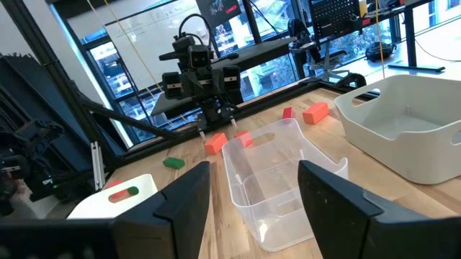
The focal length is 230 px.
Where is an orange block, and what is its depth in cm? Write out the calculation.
Location: (318, 111)
Edges: (304, 121), (327, 104)
Apparent size = √((327 − 304)² + (121 − 104)²) = 29 px
Real size ≈ 7.2 cm
Distance from the camera = focal length × real size ÷ apparent size = 230 × 7.2 ÷ 29 = 57.1 cm
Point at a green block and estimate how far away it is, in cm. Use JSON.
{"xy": [175, 162], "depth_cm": 59.8}
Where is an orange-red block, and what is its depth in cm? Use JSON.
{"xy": [243, 135], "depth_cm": 43.3}
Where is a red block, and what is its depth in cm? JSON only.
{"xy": [289, 111], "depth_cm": 64.0}
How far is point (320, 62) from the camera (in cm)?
320.1
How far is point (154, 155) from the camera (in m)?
0.745
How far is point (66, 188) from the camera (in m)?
0.762
